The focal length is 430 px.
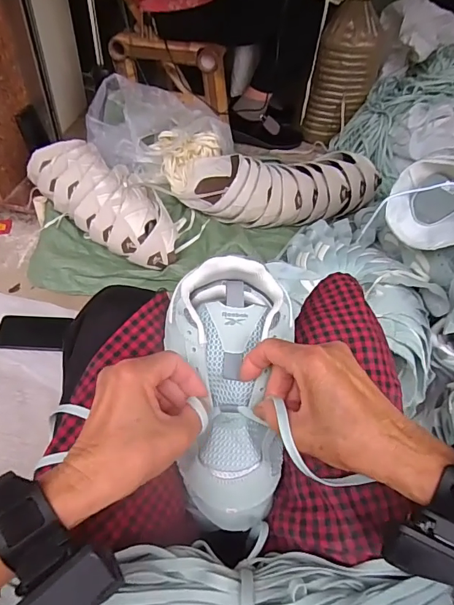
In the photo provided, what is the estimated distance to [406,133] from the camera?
3.595ft

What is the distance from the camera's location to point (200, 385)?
35.8cm

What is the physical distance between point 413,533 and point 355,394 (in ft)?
0.30

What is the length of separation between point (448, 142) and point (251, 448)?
1065 millimetres

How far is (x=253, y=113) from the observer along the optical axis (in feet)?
4.01

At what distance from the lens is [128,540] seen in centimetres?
33.6

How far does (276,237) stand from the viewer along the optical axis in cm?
100.8

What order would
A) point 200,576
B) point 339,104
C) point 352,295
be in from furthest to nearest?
point 339,104, point 352,295, point 200,576

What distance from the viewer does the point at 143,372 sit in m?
0.31

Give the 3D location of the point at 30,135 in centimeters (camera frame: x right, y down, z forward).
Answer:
(-52.5, -44.7, 114.1)

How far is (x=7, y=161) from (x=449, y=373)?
1085 millimetres

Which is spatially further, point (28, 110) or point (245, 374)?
point (28, 110)

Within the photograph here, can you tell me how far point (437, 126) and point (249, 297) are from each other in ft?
3.15

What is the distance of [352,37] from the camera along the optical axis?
3.595 ft

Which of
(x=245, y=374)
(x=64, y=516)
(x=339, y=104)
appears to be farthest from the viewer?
(x=339, y=104)

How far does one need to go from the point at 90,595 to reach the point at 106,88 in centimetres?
110.9

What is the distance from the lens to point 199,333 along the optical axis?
0.36 metres

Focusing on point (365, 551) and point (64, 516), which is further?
point (365, 551)

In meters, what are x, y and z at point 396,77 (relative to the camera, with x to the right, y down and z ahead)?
(0.499, -0.661, 1.253)

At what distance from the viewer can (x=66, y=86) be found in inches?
49.87

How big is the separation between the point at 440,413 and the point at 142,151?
2.961 feet

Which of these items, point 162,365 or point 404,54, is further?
point 404,54

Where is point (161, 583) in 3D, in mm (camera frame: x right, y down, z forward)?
(-46, 198, 301)
